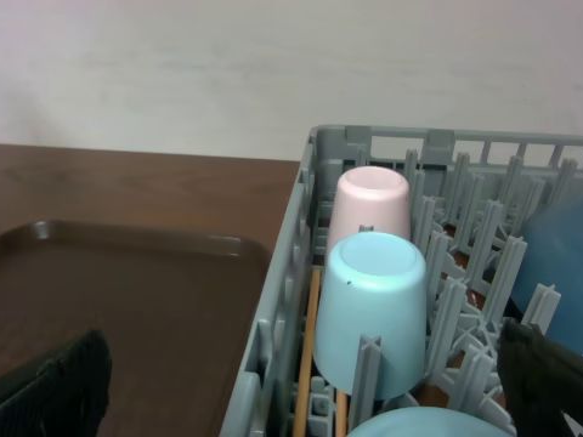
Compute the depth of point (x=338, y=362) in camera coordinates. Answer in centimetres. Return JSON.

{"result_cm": 24.0}

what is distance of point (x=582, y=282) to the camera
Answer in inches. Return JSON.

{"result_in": 9.8}

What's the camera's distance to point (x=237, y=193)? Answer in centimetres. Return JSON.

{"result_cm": 53.6}

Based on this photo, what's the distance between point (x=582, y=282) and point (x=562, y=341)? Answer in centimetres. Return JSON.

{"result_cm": 4.2}

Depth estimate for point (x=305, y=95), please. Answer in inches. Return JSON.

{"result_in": 22.5}

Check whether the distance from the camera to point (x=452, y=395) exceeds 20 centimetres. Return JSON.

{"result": true}

